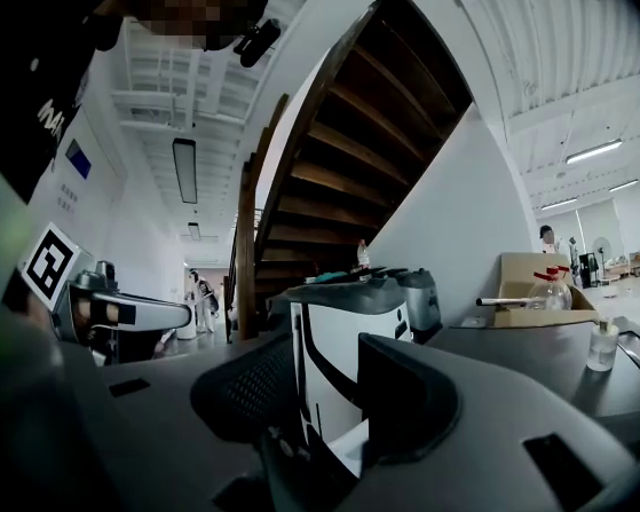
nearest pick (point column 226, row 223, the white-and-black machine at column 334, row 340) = white-and-black machine at column 334, row 340
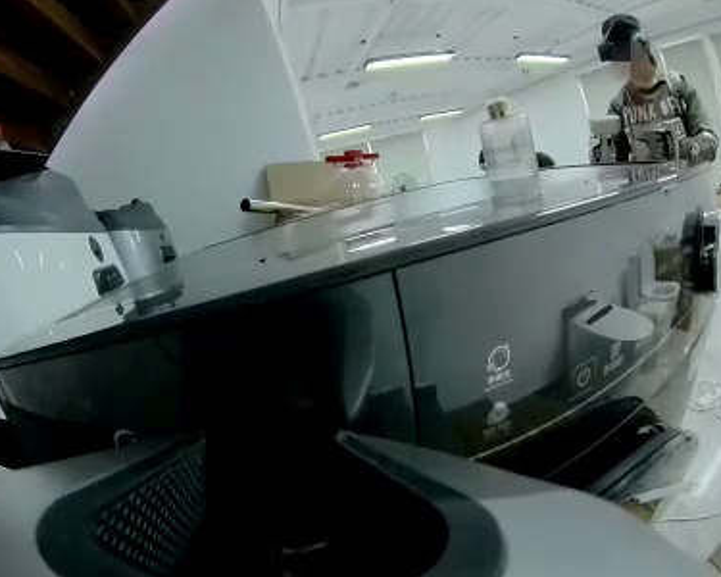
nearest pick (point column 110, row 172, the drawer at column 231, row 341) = drawer at column 231, row 341
